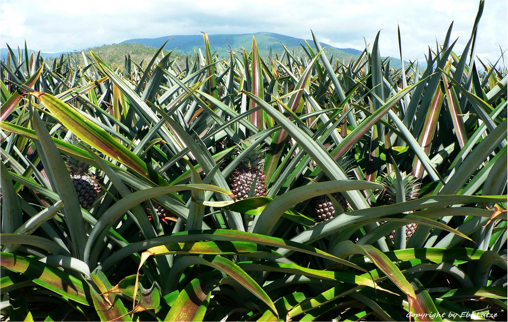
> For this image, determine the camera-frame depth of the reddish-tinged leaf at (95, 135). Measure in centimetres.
The camera is 138.0 centimetres from the reddish-tinged leaf at (95, 135).
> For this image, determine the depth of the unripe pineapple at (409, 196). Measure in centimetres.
The camera is 160.5 centimetres from the unripe pineapple at (409, 196).
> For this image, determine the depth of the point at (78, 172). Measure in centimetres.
The camera is 165.6 centimetres from the point at (78, 172).
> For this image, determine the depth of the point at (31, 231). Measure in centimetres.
The camera is 129.5 centimetres from the point at (31, 231).
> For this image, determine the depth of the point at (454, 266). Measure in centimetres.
The camera is 146.7 centimetres from the point at (454, 266).
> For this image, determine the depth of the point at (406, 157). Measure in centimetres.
The camera is 191.0 centimetres from the point at (406, 157).
